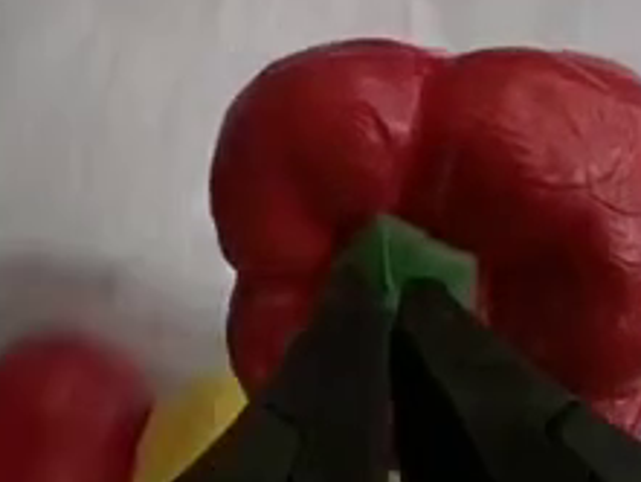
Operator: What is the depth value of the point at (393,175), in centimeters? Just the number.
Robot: 12.7
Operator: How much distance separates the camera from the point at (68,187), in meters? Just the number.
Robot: 0.360
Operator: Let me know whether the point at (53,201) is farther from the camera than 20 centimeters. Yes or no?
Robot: yes
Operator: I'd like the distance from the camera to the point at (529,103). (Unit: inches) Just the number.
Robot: 4.9
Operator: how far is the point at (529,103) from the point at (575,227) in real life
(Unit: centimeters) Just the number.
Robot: 1.8
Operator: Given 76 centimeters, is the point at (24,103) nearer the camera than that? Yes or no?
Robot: yes
